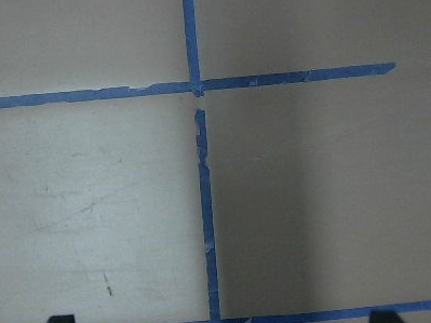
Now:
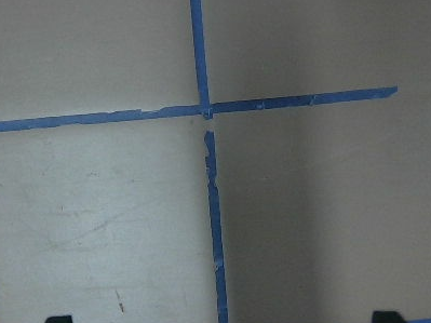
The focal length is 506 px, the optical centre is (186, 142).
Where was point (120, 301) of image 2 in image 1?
[108, 285]
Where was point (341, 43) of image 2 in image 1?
[338, 17]
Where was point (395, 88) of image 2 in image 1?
[393, 64]
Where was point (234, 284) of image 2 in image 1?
[226, 267]
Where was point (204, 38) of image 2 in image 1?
[195, 11]
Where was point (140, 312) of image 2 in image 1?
[129, 296]
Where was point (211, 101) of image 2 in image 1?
[202, 77]
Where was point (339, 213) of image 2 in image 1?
[334, 194]
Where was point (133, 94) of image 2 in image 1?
[120, 70]
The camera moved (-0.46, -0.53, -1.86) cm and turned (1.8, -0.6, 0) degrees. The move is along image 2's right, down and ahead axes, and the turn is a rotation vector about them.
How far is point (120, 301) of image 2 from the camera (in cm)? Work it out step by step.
Match in image 1: (108, 285)
Lens distortion: small
Corrected for the turn = (108, 285) rotated by (-1.8, 0.6, 0) degrees = (113, 302)
Parallax in x = 113 - 120 = -7 px, too small to triangulate
Estimated depth ≈ 51.8 cm
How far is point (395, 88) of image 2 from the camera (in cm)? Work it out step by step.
Match in image 1: (393, 64)
Lens distortion: small
Corrected for the turn = (393, 64) rotated by (-1.8, 0.6, 0) degrees = (398, 80)
Parallax in y = 80 - 88 = -8 px, too small to triangulate
Estimated depth ≈ 48.8 cm
